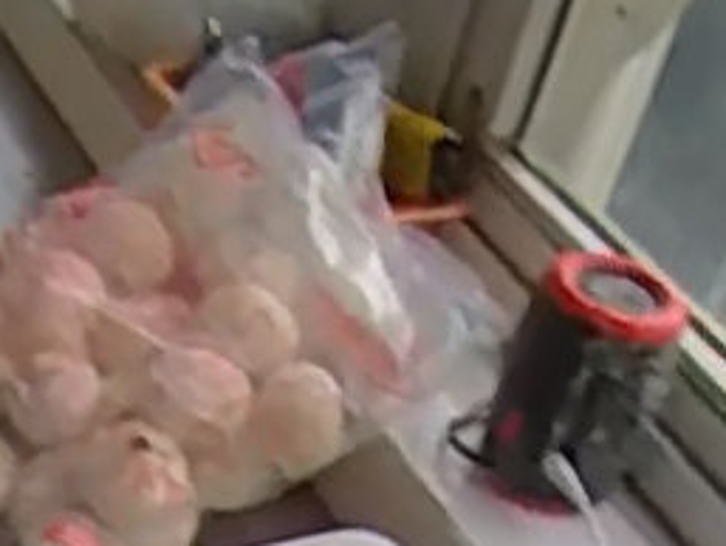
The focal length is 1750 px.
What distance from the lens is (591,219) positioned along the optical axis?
770 millimetres

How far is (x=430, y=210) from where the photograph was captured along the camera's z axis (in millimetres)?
765

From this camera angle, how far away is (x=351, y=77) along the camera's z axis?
26.49 inches

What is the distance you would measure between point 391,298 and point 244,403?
0.275 feet

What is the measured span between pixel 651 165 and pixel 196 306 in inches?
8.40

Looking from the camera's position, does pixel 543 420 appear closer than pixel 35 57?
No

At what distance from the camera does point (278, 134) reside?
714mm

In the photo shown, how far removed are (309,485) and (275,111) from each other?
23.1 centimetres

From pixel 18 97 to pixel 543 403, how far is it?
0.28m

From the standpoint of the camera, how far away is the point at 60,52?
0.74 m

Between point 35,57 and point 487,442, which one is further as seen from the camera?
point 487,442

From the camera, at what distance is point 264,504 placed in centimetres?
85.0

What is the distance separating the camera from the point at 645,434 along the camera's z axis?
0.84 meters

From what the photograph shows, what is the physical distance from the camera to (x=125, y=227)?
0.78 meters

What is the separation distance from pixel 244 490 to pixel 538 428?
14.5 centimetres

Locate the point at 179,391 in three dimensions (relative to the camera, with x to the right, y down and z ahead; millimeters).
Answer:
(-85, 55, 804)

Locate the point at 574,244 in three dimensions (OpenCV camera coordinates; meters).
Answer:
(0.092, -0.012, 0.780)

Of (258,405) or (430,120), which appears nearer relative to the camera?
(430,120)

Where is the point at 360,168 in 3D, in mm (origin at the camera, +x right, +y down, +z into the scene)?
(-1, -44, 736)

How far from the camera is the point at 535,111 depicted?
2.322 ft

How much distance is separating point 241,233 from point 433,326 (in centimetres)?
10.7
